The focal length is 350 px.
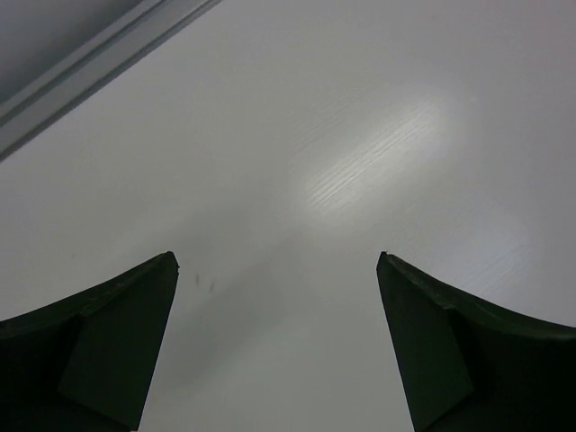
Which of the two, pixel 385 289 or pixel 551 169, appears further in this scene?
pixel 551 169

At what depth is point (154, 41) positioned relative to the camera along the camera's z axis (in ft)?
1.171

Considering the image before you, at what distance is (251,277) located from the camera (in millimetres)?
362

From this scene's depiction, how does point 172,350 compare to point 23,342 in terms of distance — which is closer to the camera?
point 23,342

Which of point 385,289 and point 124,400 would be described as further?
point 385,289

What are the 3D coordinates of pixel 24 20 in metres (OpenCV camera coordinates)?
(-0.246, -0.181, 0.323)

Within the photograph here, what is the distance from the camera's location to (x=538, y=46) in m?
0.367

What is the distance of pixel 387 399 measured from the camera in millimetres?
369

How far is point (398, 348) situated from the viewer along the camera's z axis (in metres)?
0.121

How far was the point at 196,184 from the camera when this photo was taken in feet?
1.175

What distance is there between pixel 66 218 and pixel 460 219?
40.6cm

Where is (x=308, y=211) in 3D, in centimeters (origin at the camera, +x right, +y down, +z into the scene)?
(1.7, -0.5, 36.3)

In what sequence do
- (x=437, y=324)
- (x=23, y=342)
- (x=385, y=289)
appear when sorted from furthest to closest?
(x=385, y=289) → (x=437, y=324) → (x=23, y=342)

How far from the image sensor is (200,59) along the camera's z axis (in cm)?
35.6

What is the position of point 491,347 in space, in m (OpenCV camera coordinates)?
(0.037, 0.024, 0.065)

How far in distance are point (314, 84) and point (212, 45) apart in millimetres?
111

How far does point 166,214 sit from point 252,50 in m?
0.188

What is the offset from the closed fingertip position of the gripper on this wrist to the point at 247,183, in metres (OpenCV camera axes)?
(-0.038, -0.052, 0.211)

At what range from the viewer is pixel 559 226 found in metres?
0.371

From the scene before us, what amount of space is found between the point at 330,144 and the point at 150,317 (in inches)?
10.97

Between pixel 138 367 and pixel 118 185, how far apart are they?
11.29 inches

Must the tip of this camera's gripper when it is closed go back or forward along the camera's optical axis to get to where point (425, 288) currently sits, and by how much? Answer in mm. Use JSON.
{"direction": "back", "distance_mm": 50}

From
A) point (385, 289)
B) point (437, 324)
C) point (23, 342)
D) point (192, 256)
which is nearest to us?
point (23, 342)

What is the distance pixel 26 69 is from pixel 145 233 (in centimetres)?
20.6

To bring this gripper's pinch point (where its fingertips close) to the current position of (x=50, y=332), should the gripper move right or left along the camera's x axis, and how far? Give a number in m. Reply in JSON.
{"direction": "left", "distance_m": 0.043}

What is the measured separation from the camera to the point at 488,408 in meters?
0.069

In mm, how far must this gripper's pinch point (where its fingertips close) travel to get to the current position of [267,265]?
216
